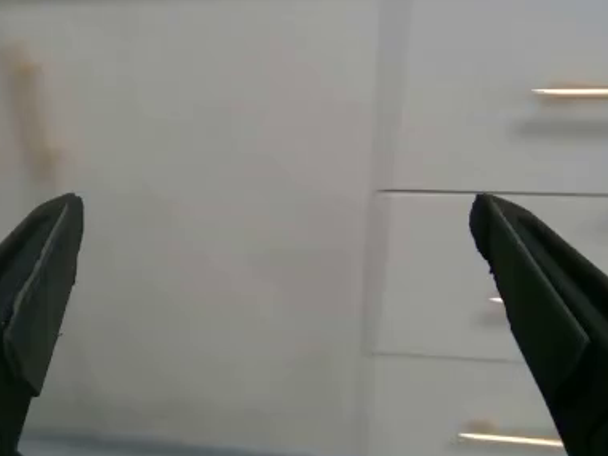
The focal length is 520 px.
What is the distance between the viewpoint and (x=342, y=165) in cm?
55.9

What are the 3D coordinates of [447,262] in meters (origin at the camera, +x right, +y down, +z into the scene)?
(0.165, 0.040, 0.631)

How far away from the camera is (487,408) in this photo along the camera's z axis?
78.2 cm

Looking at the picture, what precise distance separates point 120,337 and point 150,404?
0.148m

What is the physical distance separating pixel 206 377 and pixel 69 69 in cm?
46.6

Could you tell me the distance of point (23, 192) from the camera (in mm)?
584

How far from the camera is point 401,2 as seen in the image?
1.538 ft

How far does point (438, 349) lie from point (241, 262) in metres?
0.291

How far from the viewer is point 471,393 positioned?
2.505 feet

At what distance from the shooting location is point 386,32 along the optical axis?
1.582 ft

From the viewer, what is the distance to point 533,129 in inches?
21.40

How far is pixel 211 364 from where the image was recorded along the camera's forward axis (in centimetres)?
73.4

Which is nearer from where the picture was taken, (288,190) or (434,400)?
(288,190)

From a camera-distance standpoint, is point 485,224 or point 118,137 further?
point 118,137

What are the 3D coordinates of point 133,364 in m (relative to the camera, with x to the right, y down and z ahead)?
(-0.250, 0.199, 0.734)

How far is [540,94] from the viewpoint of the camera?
519 mm

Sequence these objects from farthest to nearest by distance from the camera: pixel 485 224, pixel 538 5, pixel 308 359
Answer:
pixel 308 359 > pixel 538 5 > pixel 485 224

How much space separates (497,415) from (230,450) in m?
0.419

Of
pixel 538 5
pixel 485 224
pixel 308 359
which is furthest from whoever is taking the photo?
pixel 308 359

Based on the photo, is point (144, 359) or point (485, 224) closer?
point (485, 224)

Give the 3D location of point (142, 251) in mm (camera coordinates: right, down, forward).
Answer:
(-203, 29, 632)

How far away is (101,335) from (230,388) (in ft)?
0.672

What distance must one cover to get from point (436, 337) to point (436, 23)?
39.9cm
